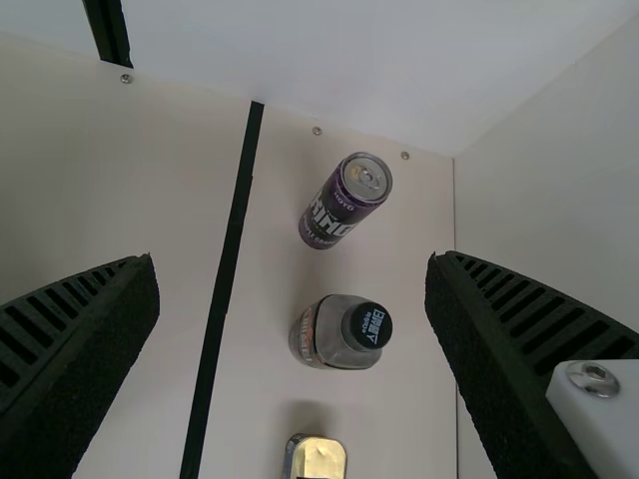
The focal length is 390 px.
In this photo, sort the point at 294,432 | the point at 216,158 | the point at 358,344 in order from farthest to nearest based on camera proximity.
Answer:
the point at 216,158 > the point at 294,432 > the point at 358,344

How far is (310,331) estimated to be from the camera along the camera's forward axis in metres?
0.36

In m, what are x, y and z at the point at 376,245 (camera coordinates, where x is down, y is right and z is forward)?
(0.009, 0.077, 0.532)

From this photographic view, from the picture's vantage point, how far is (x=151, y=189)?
463 mm

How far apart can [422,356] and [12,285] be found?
18.37 inches

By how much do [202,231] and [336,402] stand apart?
255mm

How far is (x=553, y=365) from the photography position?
70 millimetres

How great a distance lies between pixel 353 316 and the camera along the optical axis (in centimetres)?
31.5

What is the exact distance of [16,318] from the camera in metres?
0.08

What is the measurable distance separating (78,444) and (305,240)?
42.8 centimetres

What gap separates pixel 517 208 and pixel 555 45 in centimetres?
18.0

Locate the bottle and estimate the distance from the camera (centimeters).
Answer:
(329, 334), 33.9 centimeters

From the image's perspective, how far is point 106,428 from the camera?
0.38m

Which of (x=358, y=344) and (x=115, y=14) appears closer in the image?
(x=358, y=344)

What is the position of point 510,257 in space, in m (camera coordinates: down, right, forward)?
(0.023, 0.228, 0.467)

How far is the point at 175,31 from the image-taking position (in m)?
0.45

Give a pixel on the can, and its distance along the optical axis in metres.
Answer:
(339, 205), 0.387 metres

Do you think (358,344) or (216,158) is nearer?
(358,344)

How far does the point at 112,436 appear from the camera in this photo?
376mm
